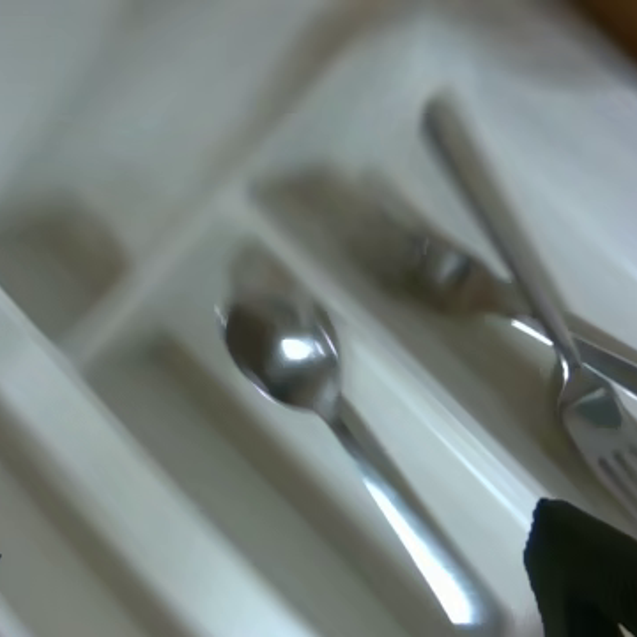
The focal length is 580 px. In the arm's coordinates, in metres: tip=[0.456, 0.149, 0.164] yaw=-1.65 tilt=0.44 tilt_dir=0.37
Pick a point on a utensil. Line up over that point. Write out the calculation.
Utensil: at (600, 425)
Spot straight below the gripper: (324, 388)
Error right in the image ≈ 0.108 m
Error up in the image ≈ -0.011 m
Image right, in the arm's axes = (cos(yaw), sin(yaw)) = (cos(-1.65), sin(-1.65)) = (-0.079, -0.997)
Image up, in the arm's axes = (-sin(yaw), cos(yaw)) = (0.997, -0.079)
Move = error right × image right + error up × image up = 0.108 × (-0.079, -0.997) + (-0.011) × (0.997, -0.079) = (-0.019, -0.107) m
New position = tip + move = (0.456, 0.149) + (-0.019, -0.107) = (0.437, 0.042) m
Distance to move = √((-0.019)² + (-0.107)²) = 0.109 m
Lined up before moving (within 0.02 m)? 0.109 ≥ 0.02, so no
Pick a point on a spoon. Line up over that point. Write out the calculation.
Spoon: at (282, 345)
Spot straight below the gripper: (324, 388)
Error right in the image ≈ -0.016 m
Error up in the image ≈ 0.018 m
Image right, in the arm's axes = (cos(yaw), sin(yaw)) = (cos(-1.65), sin(-1.65)) = (-0.079, -0.997)
Image up, in the arm's axes = (-sin(yaw), cos(yaw)) = (0.997, -0.079)
Move = error right × image right + error up × image up = -0.016 × (-0.079, -0.997) + 0.018 × (0.997, -0.079) = (0.019, 0.015) m
New position = tip + move = (0.456, 0.149) + (0.019, 0.015) = (0.475, 0.164) m
Distance to move = √(0.019² + 0.015²) = 0.024 m
Lined up before moving (within 0.02 m)? 0.024 ≥ 0.02, so no
